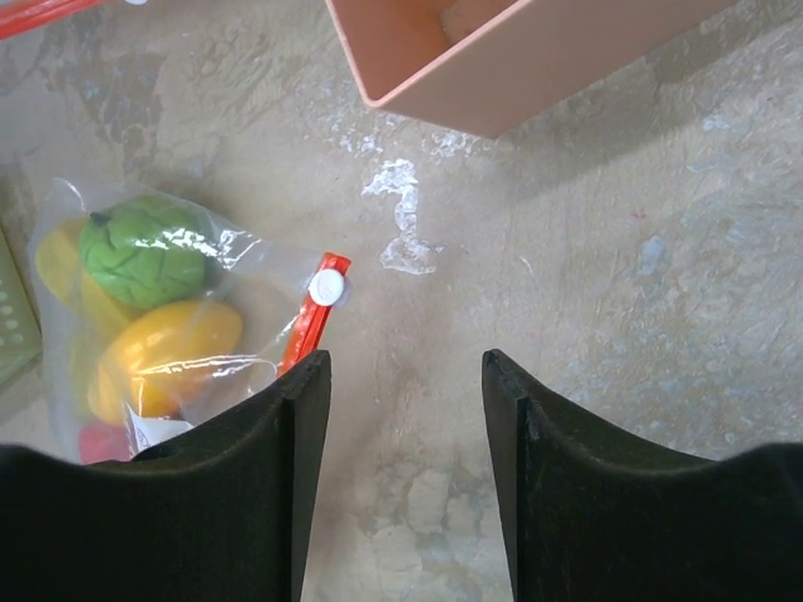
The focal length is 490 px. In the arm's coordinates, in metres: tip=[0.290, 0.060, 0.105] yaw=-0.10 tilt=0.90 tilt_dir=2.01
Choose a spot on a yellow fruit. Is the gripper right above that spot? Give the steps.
Yellow fruit: at (163, 360)
Where the gripper would land: (517, 315)
Error right in the picture: about -0.198 m
Error up in the picture: about -0.037 m
Picture right, in the arm's axes = (cos(yaw), sin(yaw)) = (cos(-0.10), sin(-0.10)) = (0.995, -0.100)
Picture up, in the arm's axes = (-sin(yaw), cos(yaw)) = (0.100, 0.995)
Move = error right * picture right + error up * picture up = -0.198 * (0.995, -0.100) + (-0.037) * (0.100, 0.995) = (-0.201, -0.017) m
Target = tip + move = (0.290, 0.060) + (-0.201, -0.017) = (0.089, 0.043) m
Length of the move = sqrt((-0.201)^2 + (-0.017)^2) = 0.202 m
Lined up (within 0.02 m)? 0.202 >= 0.02, so no
